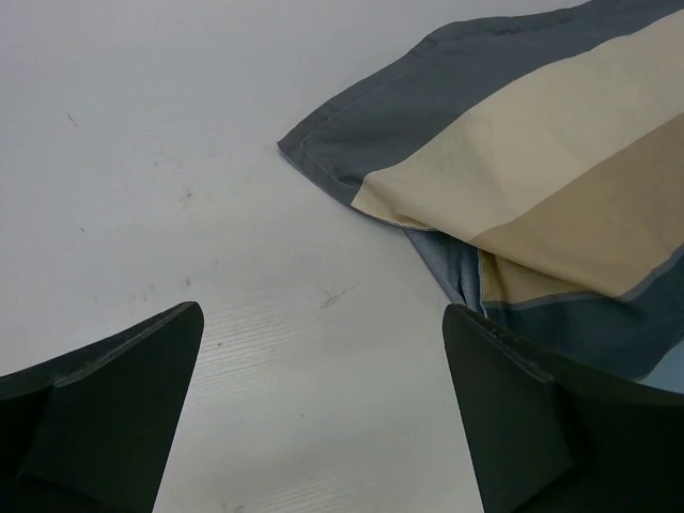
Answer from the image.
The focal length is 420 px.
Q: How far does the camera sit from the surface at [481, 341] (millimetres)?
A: Roughly 112 millimetres.
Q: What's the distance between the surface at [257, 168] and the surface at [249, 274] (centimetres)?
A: 11.2 centimetres or so.
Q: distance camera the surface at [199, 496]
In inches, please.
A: About 12.9 inches.
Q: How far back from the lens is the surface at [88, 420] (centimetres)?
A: 8.4 centimetres or so.
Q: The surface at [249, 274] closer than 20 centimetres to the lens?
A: Nope.
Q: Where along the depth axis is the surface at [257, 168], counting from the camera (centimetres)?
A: The surface at [257, 168] sits about 42.3 centimetres away.
